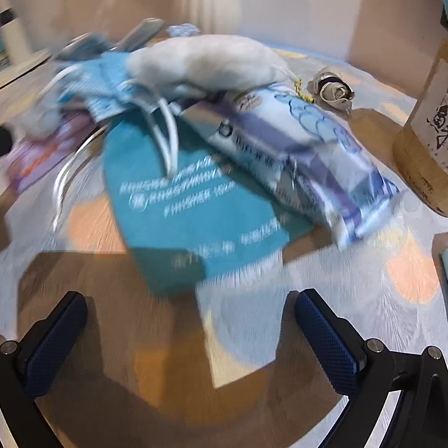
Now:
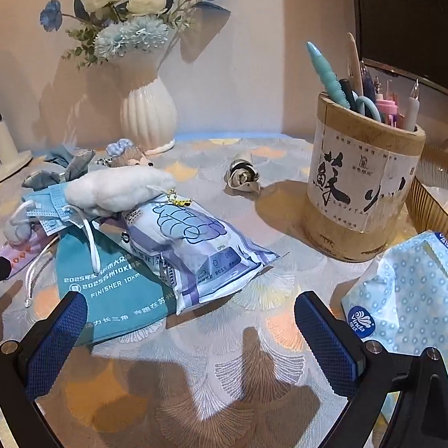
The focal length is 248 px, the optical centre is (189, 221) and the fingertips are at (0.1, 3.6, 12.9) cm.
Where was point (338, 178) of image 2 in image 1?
out of view
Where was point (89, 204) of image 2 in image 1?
[176, 77]
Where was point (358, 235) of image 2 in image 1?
out of view
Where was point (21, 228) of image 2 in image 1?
[49, 116]
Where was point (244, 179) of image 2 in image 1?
[341, 94]
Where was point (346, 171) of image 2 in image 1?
out of view
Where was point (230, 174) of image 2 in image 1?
[320, 86]
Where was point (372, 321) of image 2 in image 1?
out of view
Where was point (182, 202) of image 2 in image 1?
[308, 97]
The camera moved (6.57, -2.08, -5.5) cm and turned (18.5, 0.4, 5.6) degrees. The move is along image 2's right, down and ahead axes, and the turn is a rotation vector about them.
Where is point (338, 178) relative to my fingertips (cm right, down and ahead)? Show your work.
Same point in image 1: out of view, so can't triangulate
Estimated depth ≈ 15.2 cm
Right of the camera ≈ 10.6 cm
Down from the camera ≈ -3.1 cm
From the fingertips = (right, down, depth) - fingertips = (10.6, -3.1, 15.2) - (0.1, 3.6, 12.9) = (10.5, -6.7, 2.3) cm
Would the fingertips close on that exact spot? no
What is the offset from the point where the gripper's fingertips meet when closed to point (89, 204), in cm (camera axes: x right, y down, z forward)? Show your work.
Same point in image 1: (176, 77)
Lens distortion: large, but it mostly cancels out here
Corrected for the turn = (176, 77) rotated by (-18.5, -0.4, -5.6) degrees = (167, 171)
Parallax in x = 167 - 89 = 78 px
Pixels from centre = 167 - 189 = -22 px
Depth = (focal length * move right - pixels from centre * move ahead) / parallax = (248 * 6.57 - (-22) * (-5.5)) / 78 = (1629.36 - 121) / 78 = 1508.36 / 78 = 19.3 cm
Right of the camera ≈ -8.3 cm
Down from the camera ≈ -1.4 cm
From the fingertips = (right, down, depth) - fingertips = (-8.3, -1.4, 19.3) - (0.1, 3.6, 12.9) = (-8.4, -5.0, 6.4) cm
Would the fingertips close on that exact spot? no
